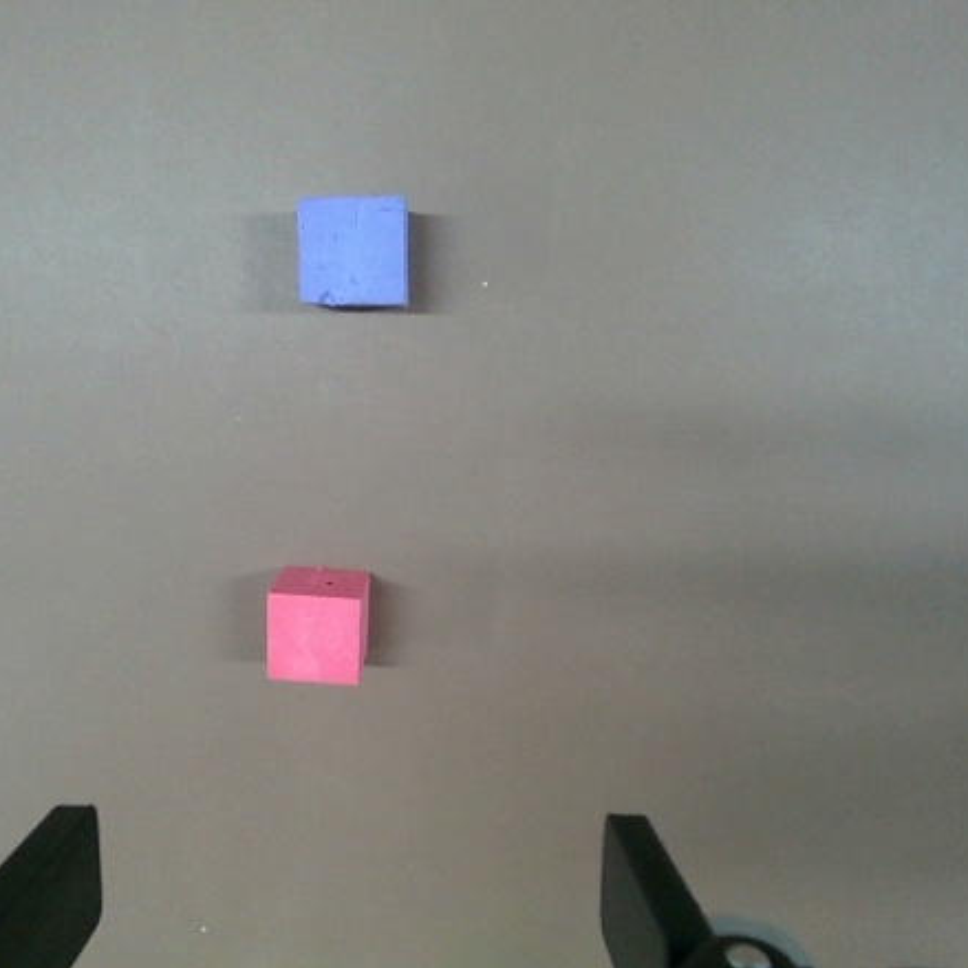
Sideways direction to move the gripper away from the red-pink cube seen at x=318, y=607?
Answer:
right
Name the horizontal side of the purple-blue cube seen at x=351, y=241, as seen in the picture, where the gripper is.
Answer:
right
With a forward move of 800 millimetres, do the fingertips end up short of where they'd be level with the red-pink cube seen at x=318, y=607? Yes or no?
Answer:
no
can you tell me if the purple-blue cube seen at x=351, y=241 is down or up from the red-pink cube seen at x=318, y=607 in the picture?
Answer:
up
